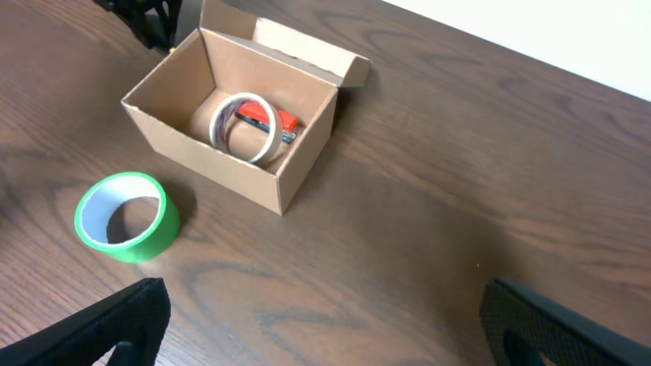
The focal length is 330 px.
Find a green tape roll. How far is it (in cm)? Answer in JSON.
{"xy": [125, 186], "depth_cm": 37.1}
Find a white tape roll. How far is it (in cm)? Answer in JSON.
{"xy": [272, 143], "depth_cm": 39.1}
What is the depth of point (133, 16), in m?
0.380
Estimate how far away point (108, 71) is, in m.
0.486
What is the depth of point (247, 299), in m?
0.353
